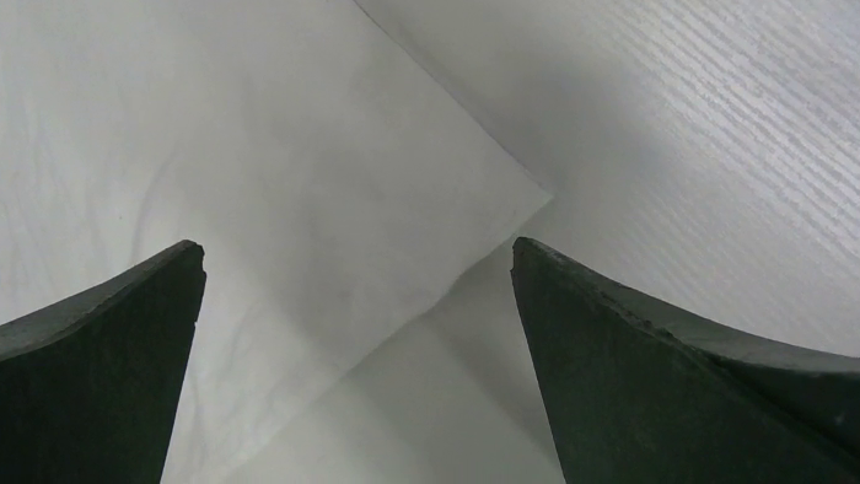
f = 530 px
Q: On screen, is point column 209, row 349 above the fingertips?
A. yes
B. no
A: B.
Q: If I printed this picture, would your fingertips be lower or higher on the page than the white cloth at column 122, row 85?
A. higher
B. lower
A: B.
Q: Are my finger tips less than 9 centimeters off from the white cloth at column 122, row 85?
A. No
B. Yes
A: A.
